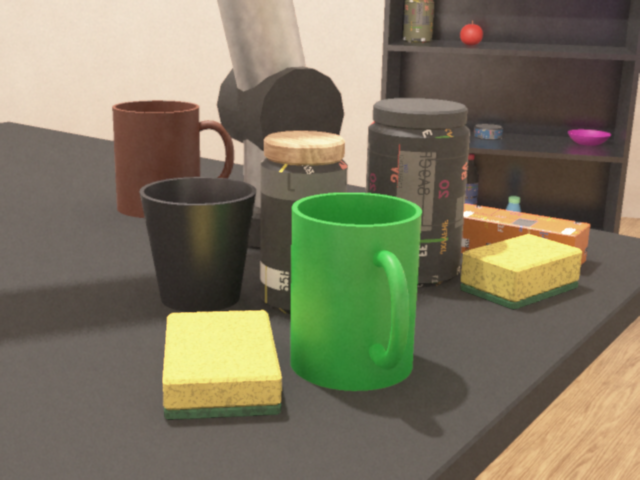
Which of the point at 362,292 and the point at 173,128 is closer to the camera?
the point at 362,292

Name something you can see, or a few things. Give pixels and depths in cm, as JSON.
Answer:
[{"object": "jar", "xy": [424, 174], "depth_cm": 68.5}]

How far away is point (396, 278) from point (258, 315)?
0.434 feet

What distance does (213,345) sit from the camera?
1.764 feet

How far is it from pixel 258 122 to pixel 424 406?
1.112ft

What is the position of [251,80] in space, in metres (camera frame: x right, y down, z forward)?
(-0.062, -0.144, 0.779)

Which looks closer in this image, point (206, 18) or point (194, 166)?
point (194, 166)

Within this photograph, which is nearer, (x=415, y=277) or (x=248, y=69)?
(x=415, y=277)

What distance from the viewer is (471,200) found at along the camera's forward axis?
2706 millimetres

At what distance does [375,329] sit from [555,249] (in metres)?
0.251

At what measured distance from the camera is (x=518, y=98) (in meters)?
2.668

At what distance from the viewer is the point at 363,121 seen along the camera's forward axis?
410.5cm

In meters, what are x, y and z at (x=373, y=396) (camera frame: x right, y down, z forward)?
(0.033, 0.096, 0.531)

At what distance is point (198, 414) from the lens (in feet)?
1.635

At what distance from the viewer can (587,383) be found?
2315 millimetres

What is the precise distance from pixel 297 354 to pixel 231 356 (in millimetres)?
50

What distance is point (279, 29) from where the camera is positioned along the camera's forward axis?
0.762 metres

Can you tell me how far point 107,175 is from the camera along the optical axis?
1084mm
